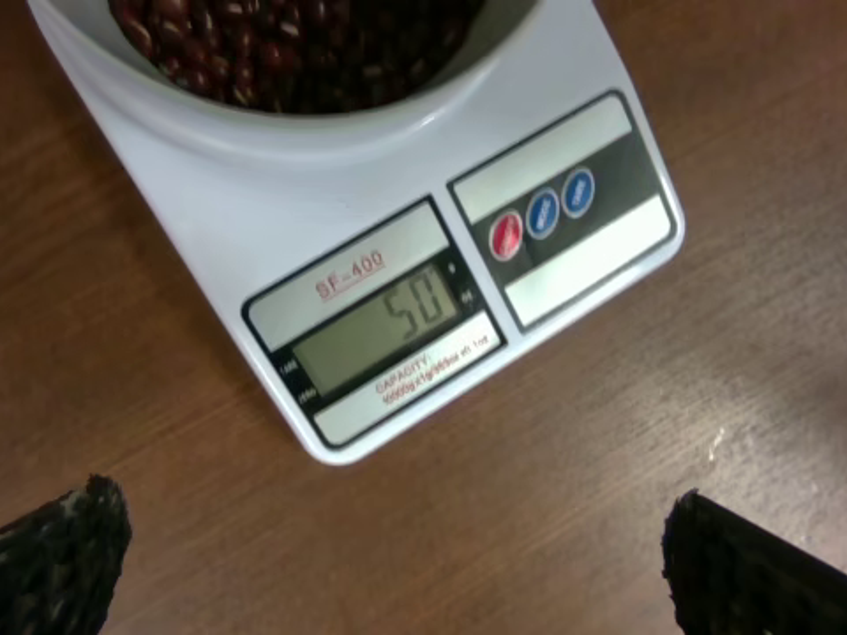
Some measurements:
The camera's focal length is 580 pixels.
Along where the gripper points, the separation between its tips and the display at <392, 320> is 9 cm.
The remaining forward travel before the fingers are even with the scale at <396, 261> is 10 cm.
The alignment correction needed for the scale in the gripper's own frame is 0 cm to the left and 1 cm up.
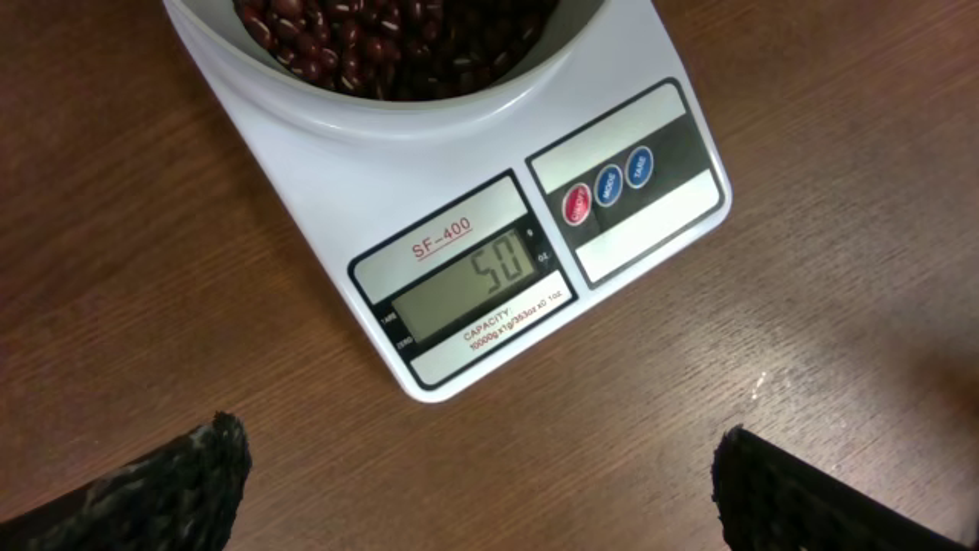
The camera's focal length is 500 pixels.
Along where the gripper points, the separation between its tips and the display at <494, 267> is 9 cm.
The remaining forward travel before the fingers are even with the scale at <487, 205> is 10 cm.
